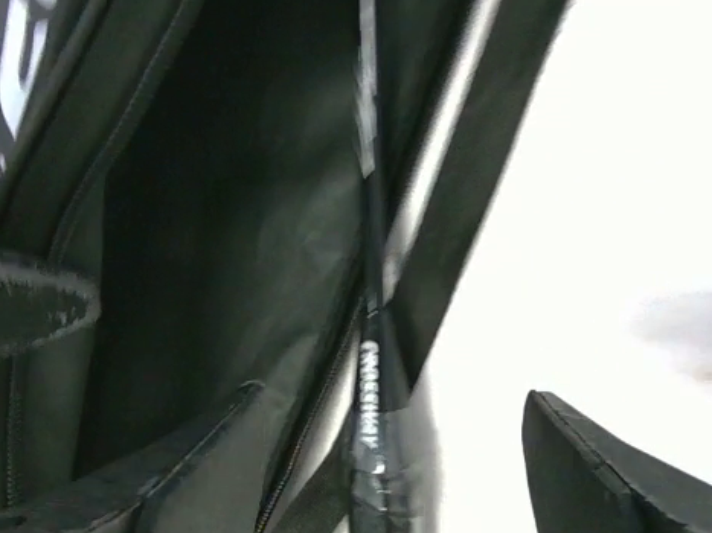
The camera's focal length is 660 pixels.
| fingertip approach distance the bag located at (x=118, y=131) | 38mm |
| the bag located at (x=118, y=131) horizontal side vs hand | Left |
